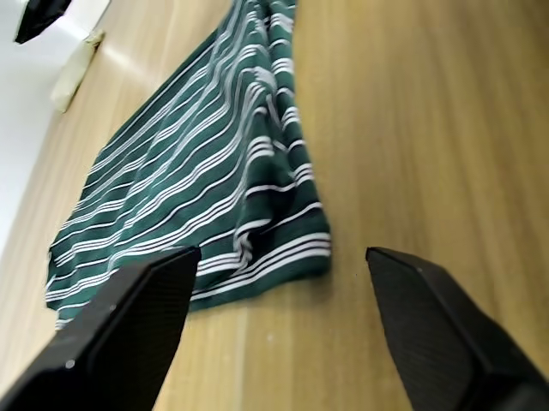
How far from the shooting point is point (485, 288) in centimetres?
9.1

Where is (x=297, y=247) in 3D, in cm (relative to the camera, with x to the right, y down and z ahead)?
(1.0, 1.2, 13.0)

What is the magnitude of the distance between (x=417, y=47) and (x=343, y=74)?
0.039 m

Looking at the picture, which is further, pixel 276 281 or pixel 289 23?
pixel 289 23

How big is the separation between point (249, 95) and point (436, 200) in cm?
12.9

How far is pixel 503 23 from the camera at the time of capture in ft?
0.360

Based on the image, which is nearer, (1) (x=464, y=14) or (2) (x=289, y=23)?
(1) (x=464, y=14)

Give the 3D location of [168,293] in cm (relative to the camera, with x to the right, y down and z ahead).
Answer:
(-3.2, 2.1, 7.6)

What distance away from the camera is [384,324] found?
85mm

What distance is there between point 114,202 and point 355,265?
281mm

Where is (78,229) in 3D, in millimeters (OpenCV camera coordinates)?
(-245, 9, 321)

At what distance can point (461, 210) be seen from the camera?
0.331ft

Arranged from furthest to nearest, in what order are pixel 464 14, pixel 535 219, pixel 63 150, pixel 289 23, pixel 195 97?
pixel 63 150, pixel 195 97, pixel 289 23, pixel 464 14, pixel 535 219

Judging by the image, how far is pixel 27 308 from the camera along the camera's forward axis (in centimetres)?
38.8

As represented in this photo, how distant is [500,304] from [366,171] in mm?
73

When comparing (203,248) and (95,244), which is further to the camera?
(95,244)

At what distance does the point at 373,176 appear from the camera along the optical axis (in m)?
0.124

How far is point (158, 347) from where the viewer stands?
0.231ft

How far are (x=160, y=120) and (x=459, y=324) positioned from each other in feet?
1.037

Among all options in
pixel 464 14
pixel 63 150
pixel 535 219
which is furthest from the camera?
pixel 63 150

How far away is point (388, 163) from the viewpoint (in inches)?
4.82

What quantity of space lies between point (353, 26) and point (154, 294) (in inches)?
7.26

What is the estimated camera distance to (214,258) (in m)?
0.161
